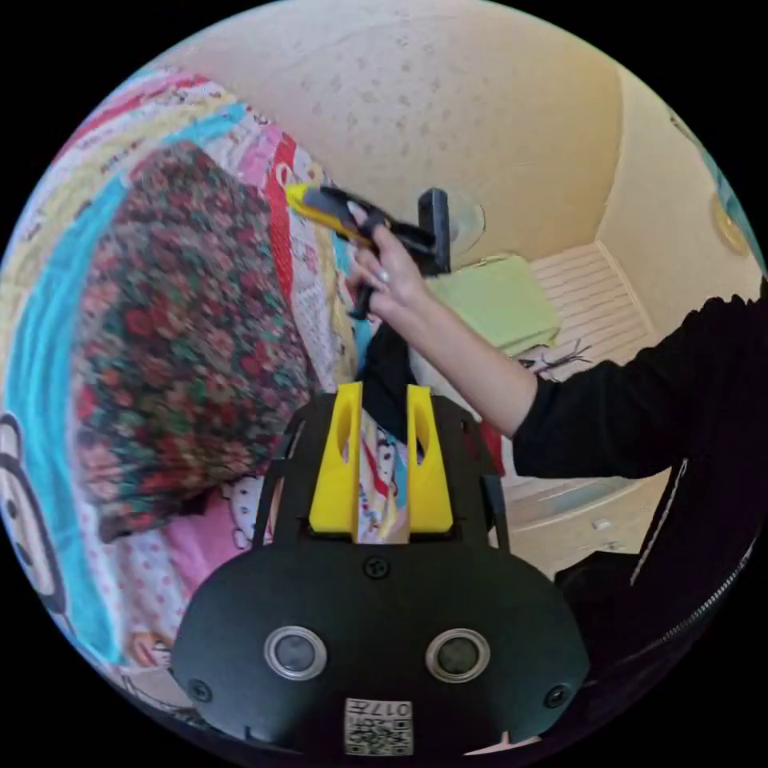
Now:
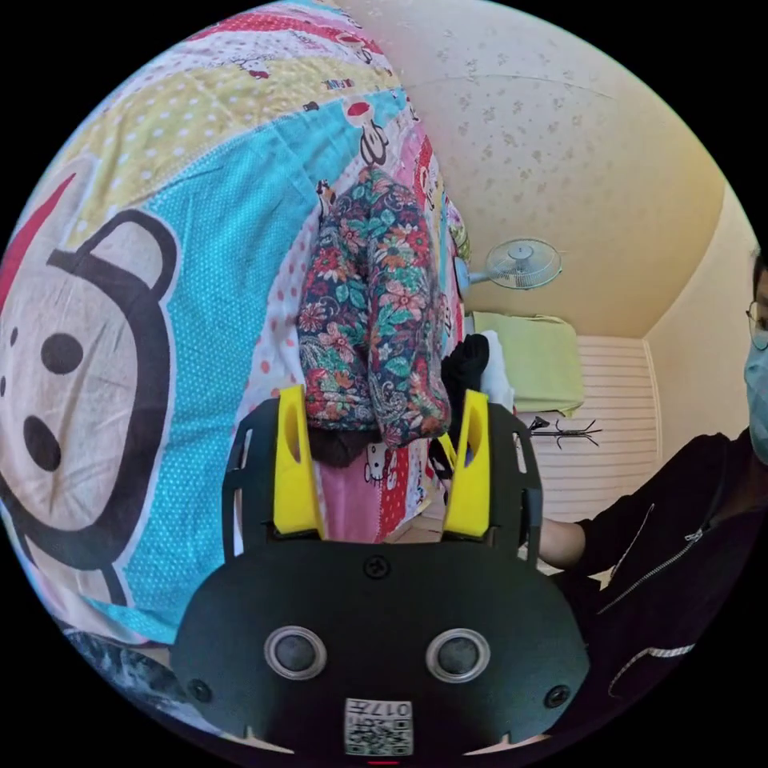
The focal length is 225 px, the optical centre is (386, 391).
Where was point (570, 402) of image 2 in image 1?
[548, 331]
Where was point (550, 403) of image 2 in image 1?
[529, 340]
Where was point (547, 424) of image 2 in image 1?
[533, 362]
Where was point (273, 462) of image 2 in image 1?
moved
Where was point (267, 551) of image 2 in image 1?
on the gripper
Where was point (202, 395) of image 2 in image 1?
moved
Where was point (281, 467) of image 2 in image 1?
moved
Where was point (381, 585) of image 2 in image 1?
on the gripper
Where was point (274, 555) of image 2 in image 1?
on the gripper
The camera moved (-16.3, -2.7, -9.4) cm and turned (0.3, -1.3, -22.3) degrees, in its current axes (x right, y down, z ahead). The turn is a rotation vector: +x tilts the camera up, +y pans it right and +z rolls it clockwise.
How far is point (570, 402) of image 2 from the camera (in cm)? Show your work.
Match in image 1: (548, 331)
Lens distortion: too large to triangulate
Estimated depth ~ 156.6 cm
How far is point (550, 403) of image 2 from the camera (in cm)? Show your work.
Match in image 1: (529, 340)
Lens distortion: too large to triangulate
Estimated depth ~ 161.0 cm
